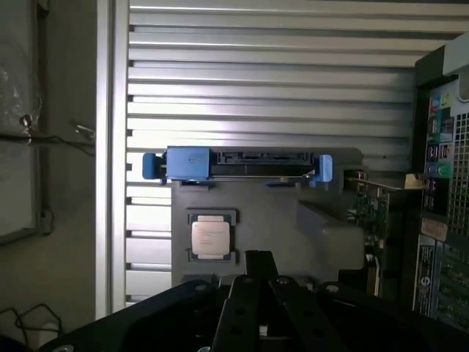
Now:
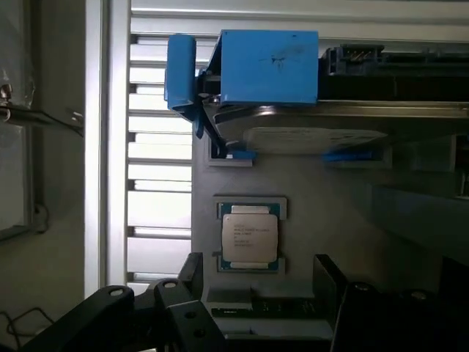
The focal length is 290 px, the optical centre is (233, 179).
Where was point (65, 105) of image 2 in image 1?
[70, 117]
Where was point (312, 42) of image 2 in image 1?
[206, 152]
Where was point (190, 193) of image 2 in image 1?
[170, 206]
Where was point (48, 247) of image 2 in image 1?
[53, 248]
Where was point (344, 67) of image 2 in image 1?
[224, 160]
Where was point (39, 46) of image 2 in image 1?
[45, 64]
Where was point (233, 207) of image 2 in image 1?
[199, 216]
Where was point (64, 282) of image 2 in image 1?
[68, 280]
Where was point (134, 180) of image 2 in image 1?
[131, 197]
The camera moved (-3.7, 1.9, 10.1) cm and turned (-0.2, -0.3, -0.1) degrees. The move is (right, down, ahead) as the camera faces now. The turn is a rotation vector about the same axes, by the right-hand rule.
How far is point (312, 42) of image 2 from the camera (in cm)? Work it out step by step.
In image 1: (206, 152)
Lens distortion: small
With the camera's turn undone = (206, 152) rotated by (0.2, 0.3, 0.1) degrees = (208, 151)
Parallax in y = 151 - 42 = 109 px
Pixels from centre = 151 - 179 = -28 px
Depth = (focal length * move down - pixels from centre * move ahead) / parallax = (290 * 1.9 - (-28) * 10.1) / 109 = (551 - (-282.8)) / 109 = 833.8 / 109 = 7.6 cm
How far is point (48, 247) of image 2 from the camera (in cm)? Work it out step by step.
In image 1: (53, 248)
Lens distortion: small
With the camera's turn undone = (53, 248) rotated by (0.2, 0.3, 0.1) degrees = (55, 246)
Parallax in x = 55 - 48 = 7 px, too small to triangulate
Estimated depth ≈ 108.4 cm
